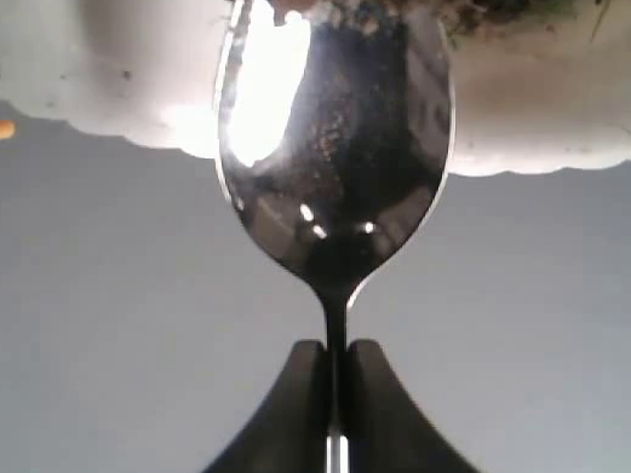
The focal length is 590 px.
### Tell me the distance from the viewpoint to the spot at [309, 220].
In this image, the depth of the spot at [309, 220] is roughly 11.1 centimeters.

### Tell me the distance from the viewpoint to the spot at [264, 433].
In this image, the depth of the spot at [264, 433] is roughly 8.2 centimeters.

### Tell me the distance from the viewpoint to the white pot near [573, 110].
In this image, the depth of the white pot near [573, 110] is roughly 12.3 centimeters.

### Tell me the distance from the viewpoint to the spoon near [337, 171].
In this image, the depth of the spoon near [337, 171] is roughly 10.9 centimeters.

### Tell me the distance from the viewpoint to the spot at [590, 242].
In this image, the depth of the spot at [590, 242] is roughly 63.8 centimeters.

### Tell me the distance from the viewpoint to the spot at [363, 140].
In this image, the depth of the spot at [363, 140] is roughly 10.8 centimeters.

